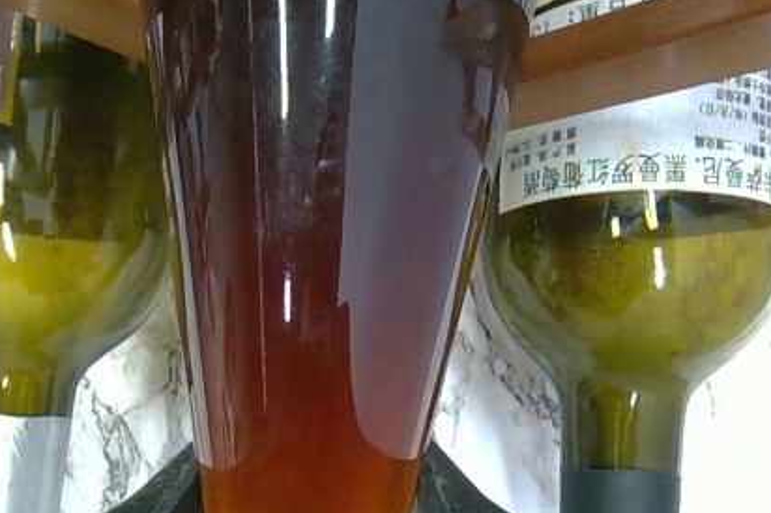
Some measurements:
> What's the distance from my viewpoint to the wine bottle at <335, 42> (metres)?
Depth: 0.092 metres.
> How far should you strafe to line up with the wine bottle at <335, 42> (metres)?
0.004 metres to the right, roughly.
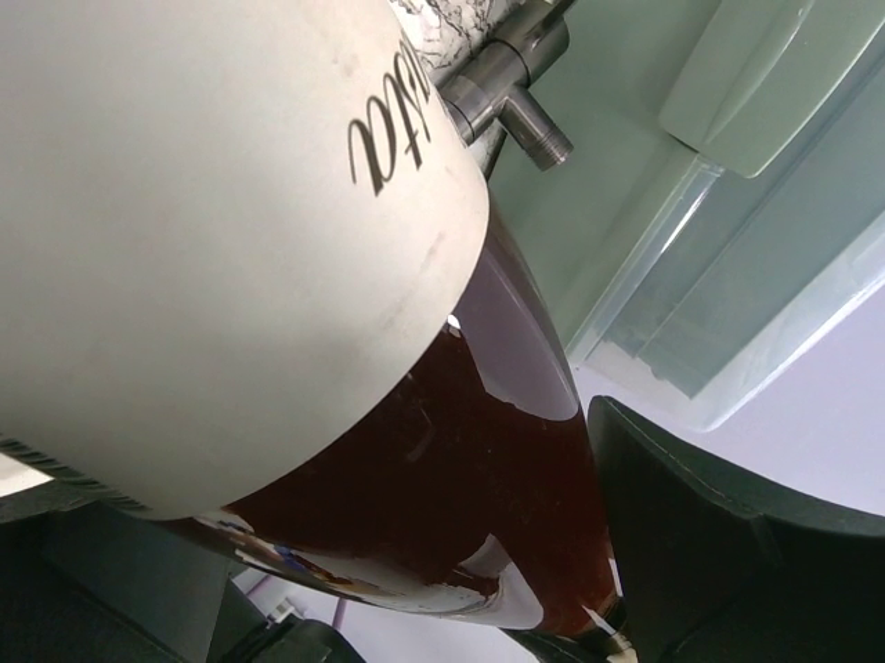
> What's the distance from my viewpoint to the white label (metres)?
Depth: 0.050 metres.
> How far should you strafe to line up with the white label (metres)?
0.020 metres to the left, roughly.
